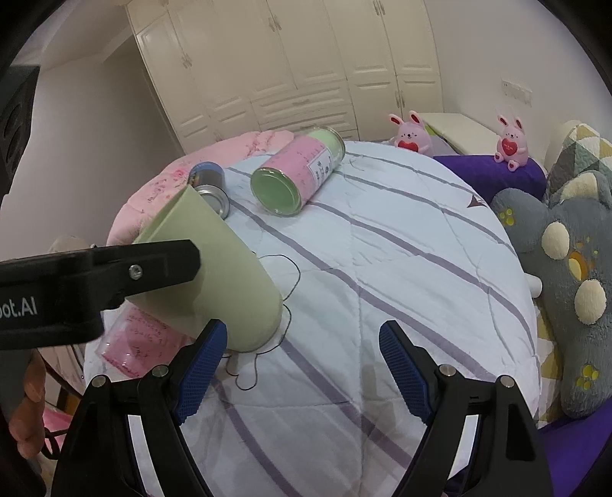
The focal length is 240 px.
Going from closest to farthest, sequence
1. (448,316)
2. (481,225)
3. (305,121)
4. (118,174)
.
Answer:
(448,316) → (481,225) → (305,121) → (118,174)

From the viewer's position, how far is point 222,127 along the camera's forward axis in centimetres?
174.6

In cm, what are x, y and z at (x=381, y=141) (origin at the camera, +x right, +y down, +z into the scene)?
(67.8, -103.2, 174.0)

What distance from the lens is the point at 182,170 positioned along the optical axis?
3.850 ft

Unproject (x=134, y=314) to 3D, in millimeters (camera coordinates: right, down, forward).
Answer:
(-125, 39, 142)

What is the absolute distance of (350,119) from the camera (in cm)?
163.4

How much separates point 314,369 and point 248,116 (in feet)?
6.75

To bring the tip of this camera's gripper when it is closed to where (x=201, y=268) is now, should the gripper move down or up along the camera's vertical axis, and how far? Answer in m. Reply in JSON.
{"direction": "up", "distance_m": 0.033}

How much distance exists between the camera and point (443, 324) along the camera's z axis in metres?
0.13

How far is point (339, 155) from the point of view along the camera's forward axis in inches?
11.63

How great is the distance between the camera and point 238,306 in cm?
13.2

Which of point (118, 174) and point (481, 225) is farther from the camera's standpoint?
point (118, 174)

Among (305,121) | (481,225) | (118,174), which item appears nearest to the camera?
(481,225)

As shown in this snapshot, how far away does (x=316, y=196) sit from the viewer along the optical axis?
0.918 ft

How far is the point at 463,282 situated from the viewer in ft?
0.48

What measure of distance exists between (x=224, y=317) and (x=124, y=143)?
127.80 inches

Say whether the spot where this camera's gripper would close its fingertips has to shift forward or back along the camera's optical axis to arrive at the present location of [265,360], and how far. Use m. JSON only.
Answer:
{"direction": "forward", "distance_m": 0.024}

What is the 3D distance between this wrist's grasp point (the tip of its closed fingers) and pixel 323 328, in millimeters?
34

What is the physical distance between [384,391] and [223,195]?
0.915 ft

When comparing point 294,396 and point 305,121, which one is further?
point 305,121

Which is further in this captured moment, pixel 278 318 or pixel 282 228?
pixel 282 228

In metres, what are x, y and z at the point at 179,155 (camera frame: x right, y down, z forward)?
(-1.924, -1.696, 3.109)

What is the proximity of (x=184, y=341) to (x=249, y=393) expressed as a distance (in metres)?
0.08

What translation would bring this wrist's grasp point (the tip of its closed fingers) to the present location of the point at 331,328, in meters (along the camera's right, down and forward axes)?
(0.020, 0.009, 0.028)

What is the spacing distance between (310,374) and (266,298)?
57 millimetres

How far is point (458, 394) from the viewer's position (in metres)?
0.06

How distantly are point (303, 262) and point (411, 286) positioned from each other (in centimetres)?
9.4
